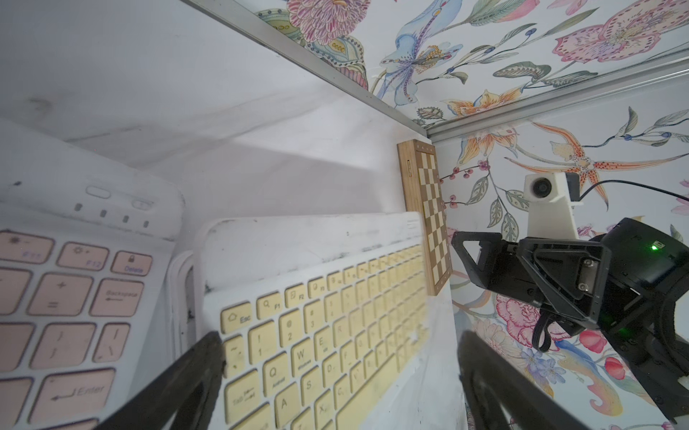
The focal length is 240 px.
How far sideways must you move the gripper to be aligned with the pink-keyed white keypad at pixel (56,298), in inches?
left: 4.4 in
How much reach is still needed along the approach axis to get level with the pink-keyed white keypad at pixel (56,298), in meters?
0.007 m
